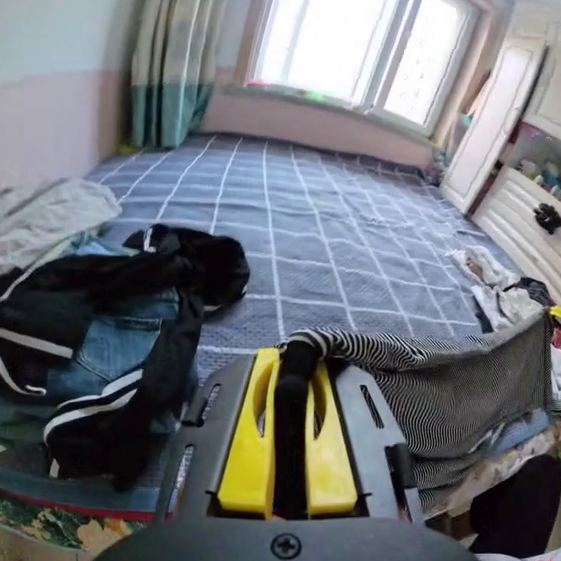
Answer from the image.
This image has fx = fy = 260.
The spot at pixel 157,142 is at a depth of 121.8cm.
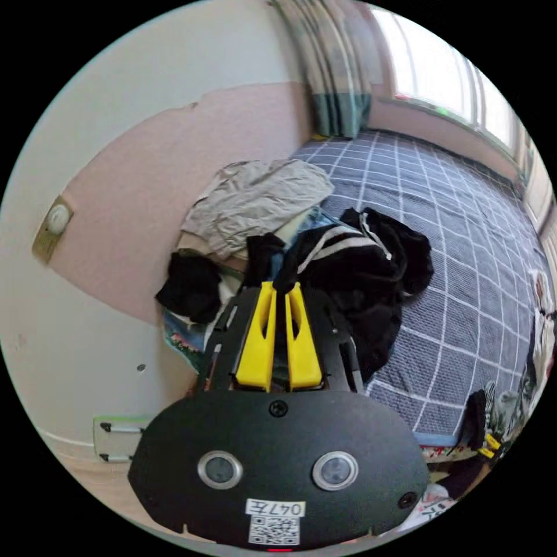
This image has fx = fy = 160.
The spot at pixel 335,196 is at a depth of 54.7cm.
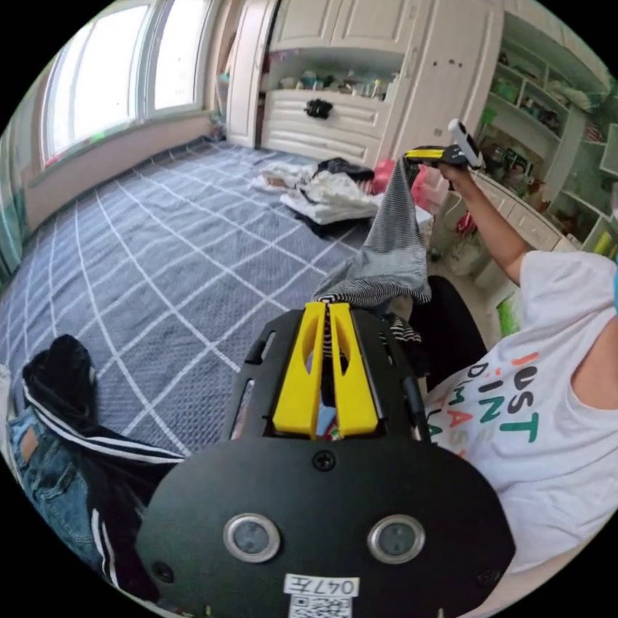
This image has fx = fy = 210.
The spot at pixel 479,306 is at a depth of 121.0cm.
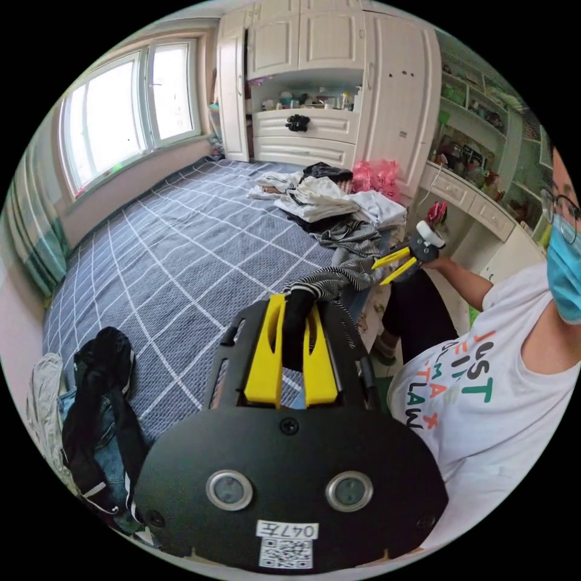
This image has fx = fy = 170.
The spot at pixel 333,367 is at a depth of 7.3cm.
